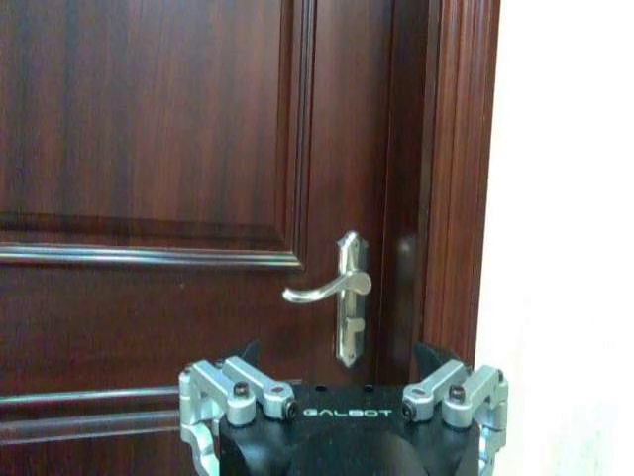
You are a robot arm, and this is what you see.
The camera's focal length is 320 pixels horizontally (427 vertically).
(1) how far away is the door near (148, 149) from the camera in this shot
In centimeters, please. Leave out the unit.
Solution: 38.6
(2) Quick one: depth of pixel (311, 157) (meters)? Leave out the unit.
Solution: 0.429
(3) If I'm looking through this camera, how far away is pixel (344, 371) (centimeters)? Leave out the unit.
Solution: 45.6
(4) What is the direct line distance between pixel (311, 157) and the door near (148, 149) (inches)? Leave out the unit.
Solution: 7.9
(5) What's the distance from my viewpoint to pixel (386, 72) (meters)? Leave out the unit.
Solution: 0.442
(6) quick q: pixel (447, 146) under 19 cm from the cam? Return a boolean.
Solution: False
